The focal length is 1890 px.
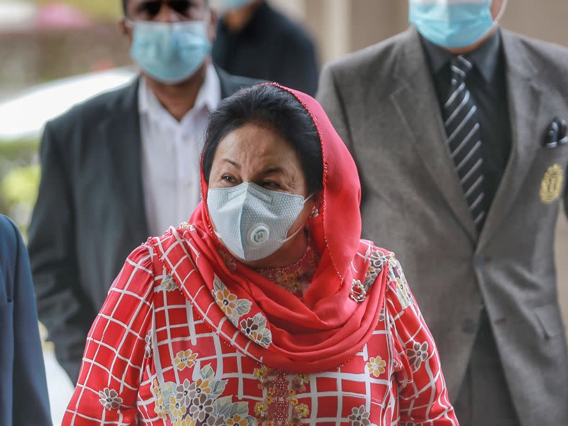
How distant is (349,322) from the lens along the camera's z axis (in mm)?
4277

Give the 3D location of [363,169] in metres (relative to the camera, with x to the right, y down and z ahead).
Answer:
(0.24, -0.13, 5.71)

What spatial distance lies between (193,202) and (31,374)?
1.70m

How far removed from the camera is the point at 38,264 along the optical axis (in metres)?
6.31

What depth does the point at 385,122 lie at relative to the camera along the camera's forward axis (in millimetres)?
5811

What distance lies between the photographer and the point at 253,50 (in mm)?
9547

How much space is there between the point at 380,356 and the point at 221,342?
41 cm

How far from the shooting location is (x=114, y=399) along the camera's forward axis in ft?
13.5

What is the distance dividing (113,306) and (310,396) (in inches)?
18.7

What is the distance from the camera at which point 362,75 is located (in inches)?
233

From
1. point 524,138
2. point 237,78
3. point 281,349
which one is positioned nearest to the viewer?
point 281,349

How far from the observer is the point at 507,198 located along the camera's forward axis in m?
5.62

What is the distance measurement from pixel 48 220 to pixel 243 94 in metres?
2.07

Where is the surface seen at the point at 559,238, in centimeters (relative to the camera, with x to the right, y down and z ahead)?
(146, 14, 1002)

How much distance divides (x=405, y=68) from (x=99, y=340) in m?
2.08

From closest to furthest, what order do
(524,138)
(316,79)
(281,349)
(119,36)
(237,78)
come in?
(281,349), (524,138), (237,78), (316,79), (119,36)

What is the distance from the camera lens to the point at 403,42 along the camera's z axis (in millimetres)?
6018

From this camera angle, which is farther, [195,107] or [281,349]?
[195,107]

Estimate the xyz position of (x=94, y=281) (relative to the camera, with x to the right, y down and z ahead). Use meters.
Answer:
(-0.63, 0.23, 6.33)

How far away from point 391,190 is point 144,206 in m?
1.00

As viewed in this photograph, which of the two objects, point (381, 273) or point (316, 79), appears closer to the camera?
point (381, 273)

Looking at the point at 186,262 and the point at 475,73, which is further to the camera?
the point at 475,73

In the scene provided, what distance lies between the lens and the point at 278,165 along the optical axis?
421 centimetres
